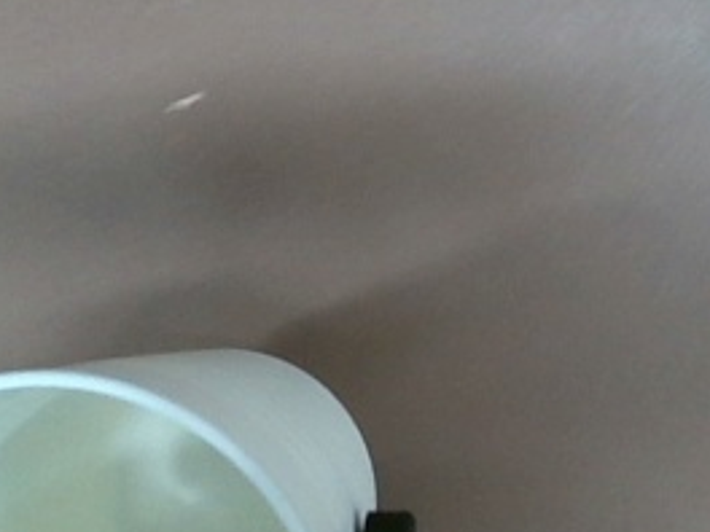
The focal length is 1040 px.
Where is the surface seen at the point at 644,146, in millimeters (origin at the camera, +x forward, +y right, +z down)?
(214, 61, -25)

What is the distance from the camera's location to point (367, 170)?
0.223 meters

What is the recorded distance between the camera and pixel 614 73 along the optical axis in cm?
21.2

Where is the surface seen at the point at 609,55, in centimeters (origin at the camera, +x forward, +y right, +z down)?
(21.2, 5.3, -4.4)

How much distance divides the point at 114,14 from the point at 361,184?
2.56 inches

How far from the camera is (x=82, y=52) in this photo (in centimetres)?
22.8

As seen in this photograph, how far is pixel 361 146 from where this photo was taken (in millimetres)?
222

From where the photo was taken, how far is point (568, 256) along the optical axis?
22.0cm

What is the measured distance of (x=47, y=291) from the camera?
0.238 meters

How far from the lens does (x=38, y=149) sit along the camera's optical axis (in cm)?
23.3

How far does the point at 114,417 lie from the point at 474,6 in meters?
0.112

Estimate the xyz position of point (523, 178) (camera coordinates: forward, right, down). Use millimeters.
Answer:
(218, 36, -19)

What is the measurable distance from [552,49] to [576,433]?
0.271 feet

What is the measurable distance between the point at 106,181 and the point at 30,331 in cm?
3.9

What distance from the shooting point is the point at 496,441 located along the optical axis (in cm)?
22.8

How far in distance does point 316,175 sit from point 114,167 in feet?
0.147

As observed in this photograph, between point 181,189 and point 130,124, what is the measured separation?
18 mm

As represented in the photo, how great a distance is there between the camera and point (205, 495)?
22.5 centimetres
